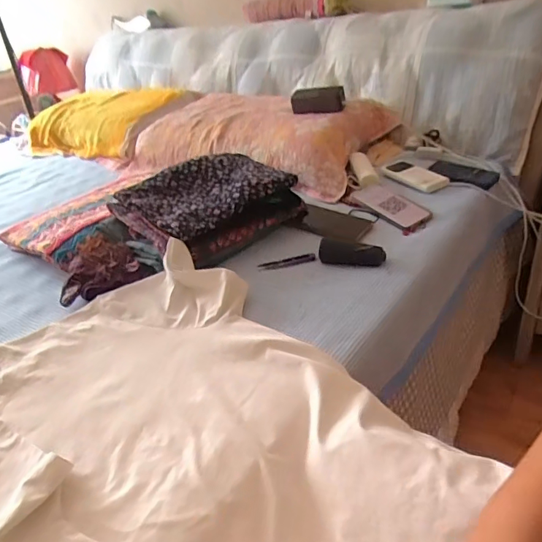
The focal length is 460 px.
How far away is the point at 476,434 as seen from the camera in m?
1.086

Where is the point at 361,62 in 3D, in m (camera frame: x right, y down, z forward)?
(0.245, -0.564, 1.239)

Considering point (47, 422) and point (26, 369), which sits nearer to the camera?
point (47, 422)

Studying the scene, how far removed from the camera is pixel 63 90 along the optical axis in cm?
238.3

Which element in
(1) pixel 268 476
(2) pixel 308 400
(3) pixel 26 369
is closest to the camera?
(1) pixel 268 476

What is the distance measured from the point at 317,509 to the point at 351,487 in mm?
40

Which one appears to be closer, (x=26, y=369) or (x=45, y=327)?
(x=26, y=369)

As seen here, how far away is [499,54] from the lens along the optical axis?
3.470 feet

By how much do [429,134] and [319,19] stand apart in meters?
0.516

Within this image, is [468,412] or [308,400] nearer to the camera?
[308,400]

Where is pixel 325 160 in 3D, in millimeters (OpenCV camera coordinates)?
(122, -245, 1022)

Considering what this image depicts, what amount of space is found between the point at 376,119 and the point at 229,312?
73.6cm

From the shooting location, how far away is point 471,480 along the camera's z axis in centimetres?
42.8

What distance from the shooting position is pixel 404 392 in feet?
2.427

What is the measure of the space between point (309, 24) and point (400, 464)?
1302mm

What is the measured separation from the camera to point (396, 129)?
1174 millimetres

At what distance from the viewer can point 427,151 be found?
1098mm

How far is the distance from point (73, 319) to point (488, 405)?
973 millimetres

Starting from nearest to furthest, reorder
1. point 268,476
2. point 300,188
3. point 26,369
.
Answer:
point 268,476
point 26,369
point 300,188

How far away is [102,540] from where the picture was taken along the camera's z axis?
16.50 inches

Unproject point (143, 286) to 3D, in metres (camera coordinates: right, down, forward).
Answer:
(-0.208, 0.025, 0.753)

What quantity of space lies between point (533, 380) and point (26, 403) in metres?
1.116

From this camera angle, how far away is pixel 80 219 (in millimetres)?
908
